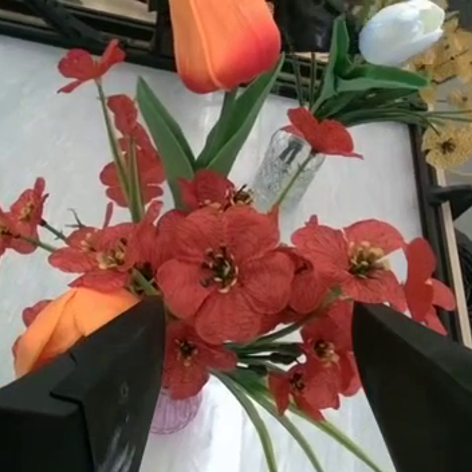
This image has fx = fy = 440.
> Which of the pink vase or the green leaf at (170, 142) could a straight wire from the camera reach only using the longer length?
the pink vase
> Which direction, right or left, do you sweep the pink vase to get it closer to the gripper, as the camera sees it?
right
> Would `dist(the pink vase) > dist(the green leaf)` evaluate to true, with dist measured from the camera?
yes
